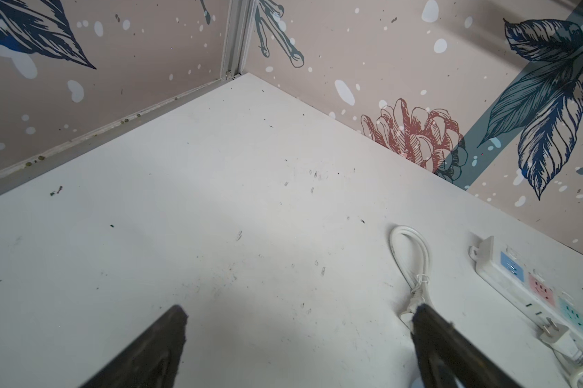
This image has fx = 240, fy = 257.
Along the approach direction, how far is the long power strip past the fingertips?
145 millimeters.
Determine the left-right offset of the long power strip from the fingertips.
329 millimeters to the right.
